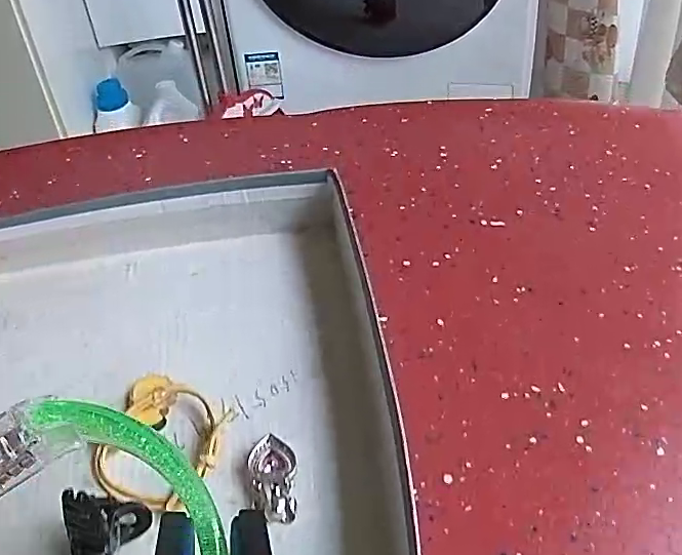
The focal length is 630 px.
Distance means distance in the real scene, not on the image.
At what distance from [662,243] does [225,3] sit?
3.224 ft

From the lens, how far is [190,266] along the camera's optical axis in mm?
304

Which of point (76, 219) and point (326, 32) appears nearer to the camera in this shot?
point (76, 219)

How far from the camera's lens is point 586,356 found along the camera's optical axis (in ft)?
0.873

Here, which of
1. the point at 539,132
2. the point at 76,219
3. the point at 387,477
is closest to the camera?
the point at 387,477

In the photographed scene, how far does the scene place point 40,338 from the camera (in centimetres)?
27.2

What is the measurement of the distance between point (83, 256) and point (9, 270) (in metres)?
0.044

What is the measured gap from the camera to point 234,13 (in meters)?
1.103

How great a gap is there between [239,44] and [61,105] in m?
0.372

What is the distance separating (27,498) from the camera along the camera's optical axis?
0.212m

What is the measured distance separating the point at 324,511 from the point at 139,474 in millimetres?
72

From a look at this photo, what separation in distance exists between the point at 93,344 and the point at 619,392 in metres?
0.235

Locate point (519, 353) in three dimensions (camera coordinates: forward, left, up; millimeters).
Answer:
(268, -79, -31)

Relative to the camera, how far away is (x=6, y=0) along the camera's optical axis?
77.1 centimetres

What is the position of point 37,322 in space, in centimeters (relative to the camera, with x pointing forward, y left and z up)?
(28.0, 14.6, -1.9)

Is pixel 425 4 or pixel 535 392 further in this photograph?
pixel 425 4

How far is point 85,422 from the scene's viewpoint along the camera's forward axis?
12.6cm

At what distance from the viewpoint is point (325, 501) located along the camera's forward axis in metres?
0.215

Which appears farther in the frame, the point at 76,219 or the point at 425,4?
the point at 425,4

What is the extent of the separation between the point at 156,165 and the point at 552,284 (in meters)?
0.242

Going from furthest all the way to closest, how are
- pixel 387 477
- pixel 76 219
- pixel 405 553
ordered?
1. pixel 76 219
2. pixel 387 477
3. pixel 405 553

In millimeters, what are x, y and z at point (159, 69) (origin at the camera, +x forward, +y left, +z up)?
(1198, 347, 431)

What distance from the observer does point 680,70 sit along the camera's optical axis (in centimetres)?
74.2
